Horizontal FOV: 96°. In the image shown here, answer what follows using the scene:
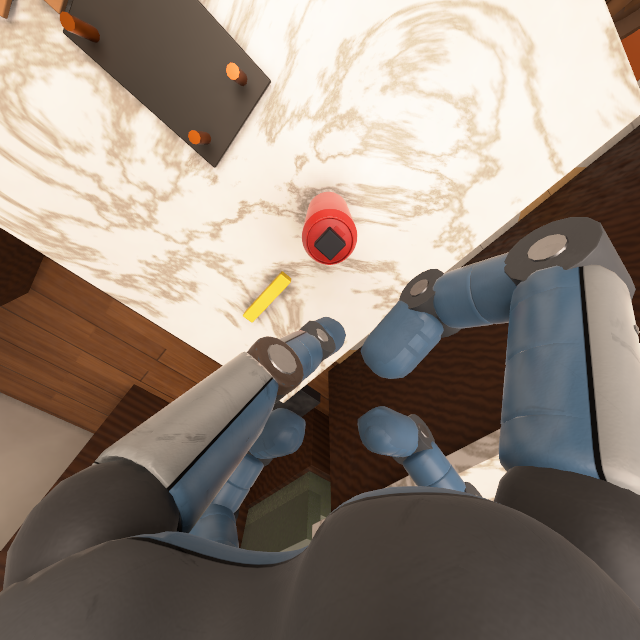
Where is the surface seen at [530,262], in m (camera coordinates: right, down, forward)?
(0.056, -0.015, 0.075)

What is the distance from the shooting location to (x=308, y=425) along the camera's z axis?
73.58 inches

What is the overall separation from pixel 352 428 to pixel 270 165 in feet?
3.78

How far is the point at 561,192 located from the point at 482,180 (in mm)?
1124

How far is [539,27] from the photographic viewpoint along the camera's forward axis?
35.2cm

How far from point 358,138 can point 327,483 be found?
174.9cm

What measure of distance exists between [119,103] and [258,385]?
518 millimetres

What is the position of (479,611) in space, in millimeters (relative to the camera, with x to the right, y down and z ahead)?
(12, 23, 22)

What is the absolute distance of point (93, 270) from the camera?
1.724ft

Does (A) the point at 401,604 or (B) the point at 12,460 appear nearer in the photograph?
(A) the point at 401,604

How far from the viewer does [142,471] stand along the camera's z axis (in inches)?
2.04

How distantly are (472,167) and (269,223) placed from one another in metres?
0.33

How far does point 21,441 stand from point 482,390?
2.68m

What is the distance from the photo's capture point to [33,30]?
358mm

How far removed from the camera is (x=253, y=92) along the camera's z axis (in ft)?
1.25

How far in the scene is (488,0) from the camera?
0.34 m

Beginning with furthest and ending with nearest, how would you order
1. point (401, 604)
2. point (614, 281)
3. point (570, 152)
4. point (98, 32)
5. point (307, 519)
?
point (307, 519)
point (570, 152)
point (98, 32)
point (614, 281)
point (401, 604)

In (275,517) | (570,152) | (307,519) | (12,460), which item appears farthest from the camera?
(12,460)

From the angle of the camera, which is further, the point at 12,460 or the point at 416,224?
the point at 12,460

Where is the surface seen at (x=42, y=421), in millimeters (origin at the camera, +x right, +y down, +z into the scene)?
(-1925, 704, 1974)

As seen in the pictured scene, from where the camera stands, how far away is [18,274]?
1.34 metres

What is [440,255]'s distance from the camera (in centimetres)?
50.4
